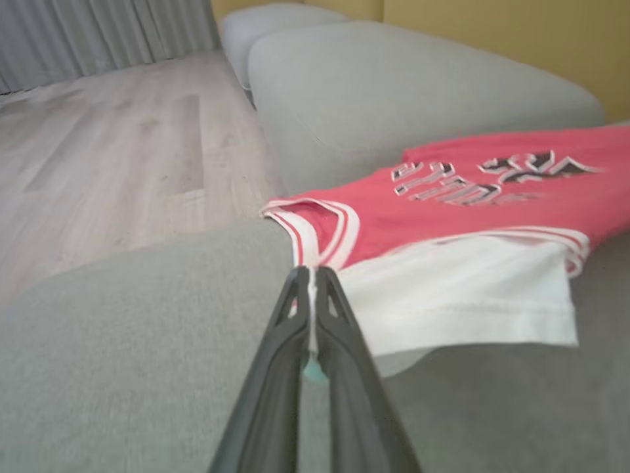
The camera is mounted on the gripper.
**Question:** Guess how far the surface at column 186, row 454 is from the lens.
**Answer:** about 15.5 cm

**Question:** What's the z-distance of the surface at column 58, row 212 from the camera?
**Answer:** about 107.3 cm

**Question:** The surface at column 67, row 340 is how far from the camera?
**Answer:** about 22.7 cm

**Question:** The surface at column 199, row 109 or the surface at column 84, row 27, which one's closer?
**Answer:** the surface at column 199, row 109

